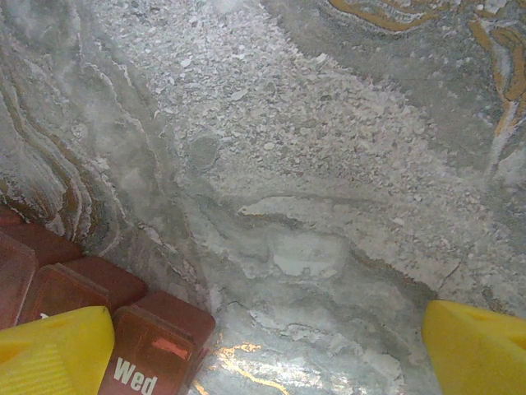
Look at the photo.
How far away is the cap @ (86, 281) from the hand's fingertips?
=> The separation between the fingertips and the cap @ (86, 281) measures 5.7cm.
